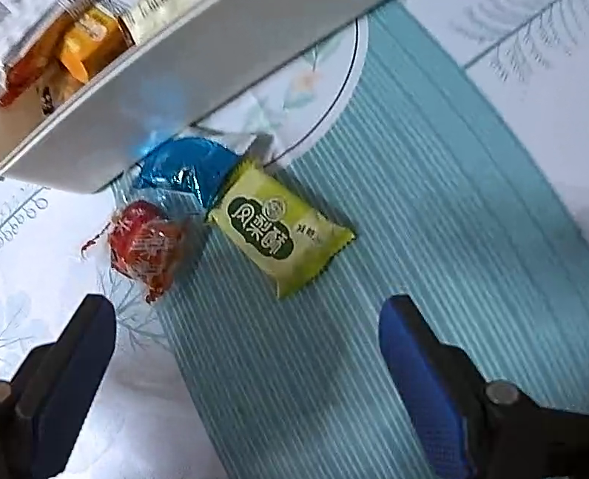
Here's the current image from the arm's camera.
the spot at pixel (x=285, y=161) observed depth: 25.9 centimetres
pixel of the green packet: (x=279, y=231)
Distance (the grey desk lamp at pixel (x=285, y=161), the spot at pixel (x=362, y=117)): not in frame
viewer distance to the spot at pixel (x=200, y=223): 26.1 centimetres
